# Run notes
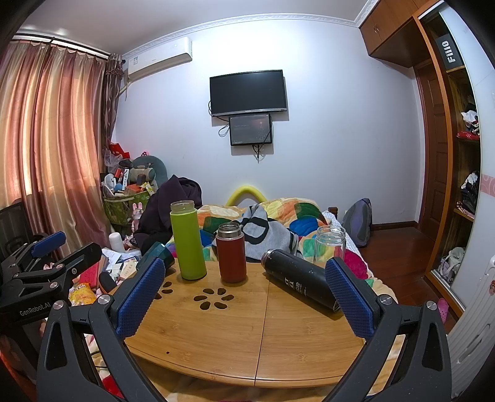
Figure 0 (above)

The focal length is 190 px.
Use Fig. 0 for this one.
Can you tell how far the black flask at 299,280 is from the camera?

0.33 meters.

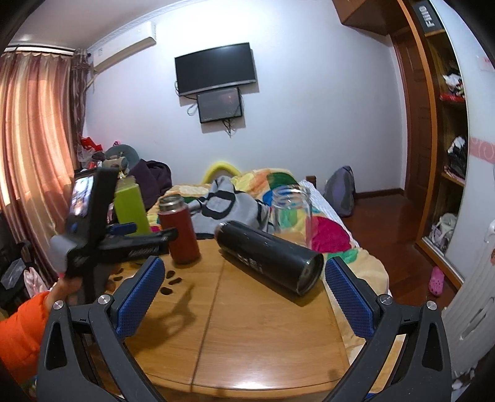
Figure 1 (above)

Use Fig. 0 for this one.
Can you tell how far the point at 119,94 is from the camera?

1.83 meters.

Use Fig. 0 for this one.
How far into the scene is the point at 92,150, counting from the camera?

1.57 meters.

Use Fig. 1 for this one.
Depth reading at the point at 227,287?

0.28 meters.

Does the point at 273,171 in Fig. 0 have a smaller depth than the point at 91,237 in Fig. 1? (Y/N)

N.

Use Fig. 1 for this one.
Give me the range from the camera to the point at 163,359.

0.16 meters.

